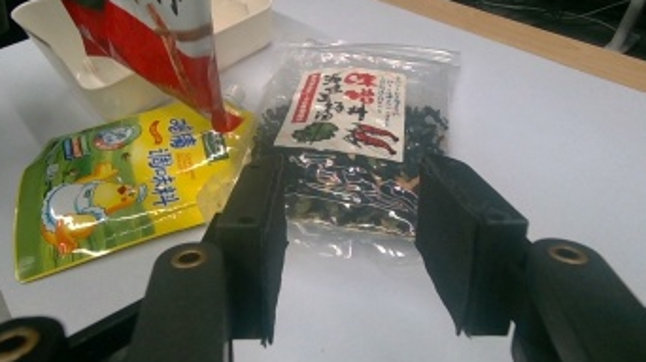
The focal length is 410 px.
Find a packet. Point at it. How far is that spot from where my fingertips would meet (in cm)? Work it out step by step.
Where the fingertips would meet: pixel (349, 188), depth ≈ 11.2 cm
Packet: pixel (129, 180), depth ≈ 32.3 cm
Forward = object depth - fingertip depth = 32.3 - 11.2 = 21.1 cm
Right of the fingertips ≈ -15.6 cm
Down from the fingertips ≈ 0.9 cm
Straight-line distance = √(forward² + right² + down²) = √(21.1² + (-15.6)² + 0.9²) = 26.3 cm
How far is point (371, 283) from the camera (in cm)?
26.8
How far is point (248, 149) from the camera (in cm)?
33.6
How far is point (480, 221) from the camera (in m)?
0.07
